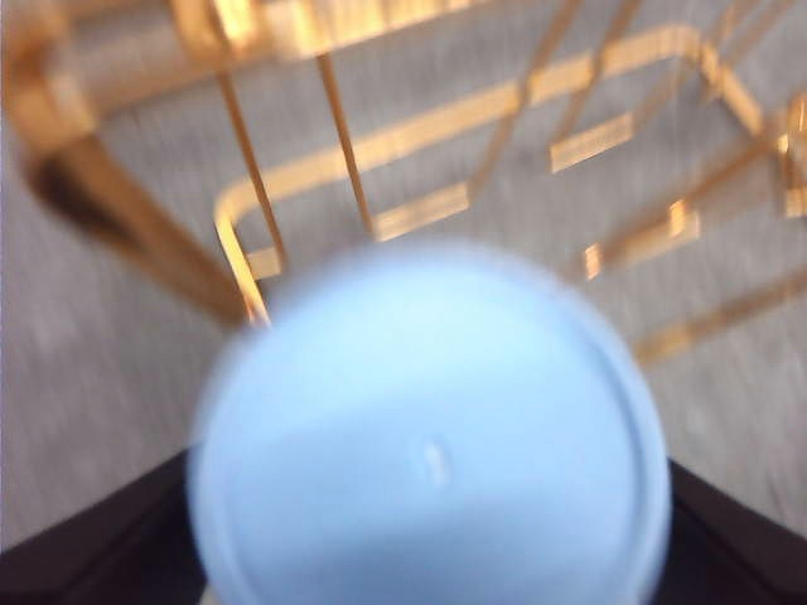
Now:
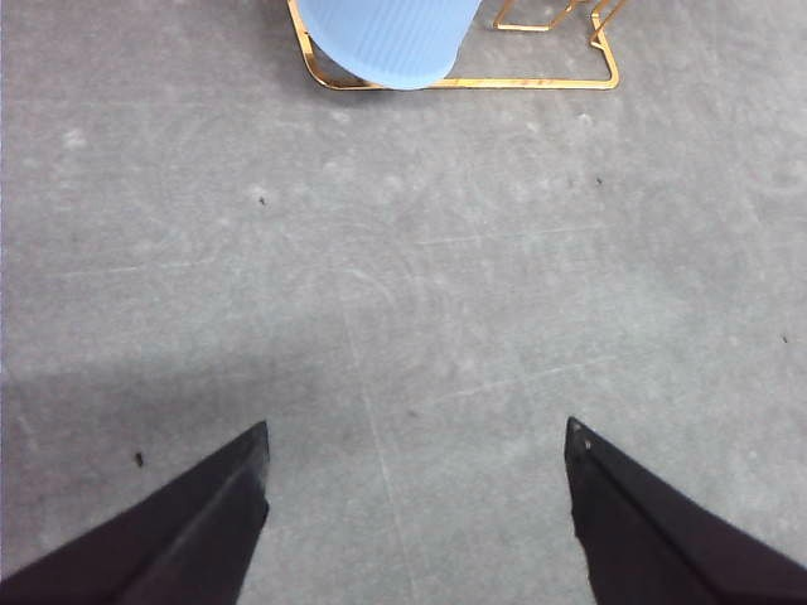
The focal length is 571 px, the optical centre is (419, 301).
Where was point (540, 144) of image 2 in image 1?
[716, 441]
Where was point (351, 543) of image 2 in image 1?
out of view
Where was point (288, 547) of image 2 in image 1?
out of view
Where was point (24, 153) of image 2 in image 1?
out of view
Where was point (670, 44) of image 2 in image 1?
out of view
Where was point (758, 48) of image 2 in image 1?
out of view
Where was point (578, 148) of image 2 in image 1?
[785, 420]
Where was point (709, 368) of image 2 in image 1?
out of view
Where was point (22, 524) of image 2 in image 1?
out of view
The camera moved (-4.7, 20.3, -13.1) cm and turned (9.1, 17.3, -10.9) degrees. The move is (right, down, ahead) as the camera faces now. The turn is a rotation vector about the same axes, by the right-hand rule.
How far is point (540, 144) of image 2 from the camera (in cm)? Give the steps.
In image 1: (716, 441)
Lens distortion: small
Corrected for the turn = (716, 441) rotated by (-9.1, -17.3, 10.9) degrees = (495, 560)
Shift in y = 560 − 144 = 416 px
Pixels from centre = 560 − 301 = 259 px
Depth = (focal length × move down − pixels from centre × move ahead) / shift = (571 × 20.3 − 259 × (-13.1)) / 416 = (11591.3 − (-3392.9)) / 416 = 14984.2 / 416 = 36.0 cm
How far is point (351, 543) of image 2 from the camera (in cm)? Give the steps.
In image 1: out of view, so can't triangulate
Estimated depth ≈ 23.5 cm
